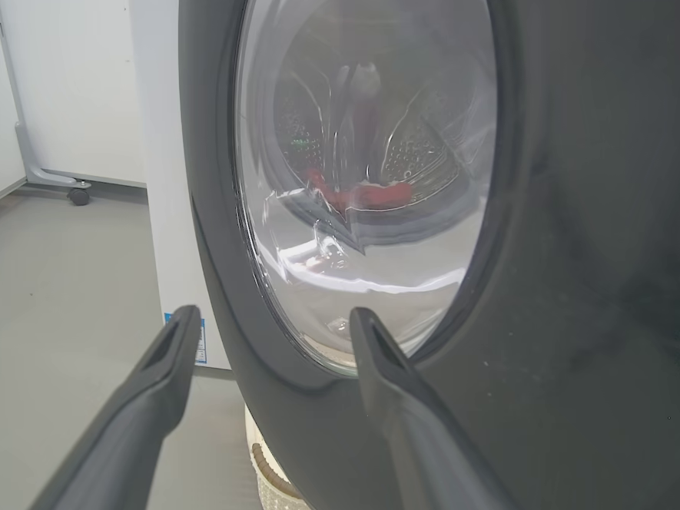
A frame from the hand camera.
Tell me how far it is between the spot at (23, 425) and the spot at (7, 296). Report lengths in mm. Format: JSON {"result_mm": 365}
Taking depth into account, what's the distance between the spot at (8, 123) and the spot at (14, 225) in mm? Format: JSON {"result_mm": 291}
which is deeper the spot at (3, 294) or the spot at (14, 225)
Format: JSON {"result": "spot at (14, 225)"}
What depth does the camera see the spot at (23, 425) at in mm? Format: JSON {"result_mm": 470}
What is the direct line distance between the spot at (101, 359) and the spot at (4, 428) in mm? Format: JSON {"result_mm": 177}
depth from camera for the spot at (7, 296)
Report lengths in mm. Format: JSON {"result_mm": 689}
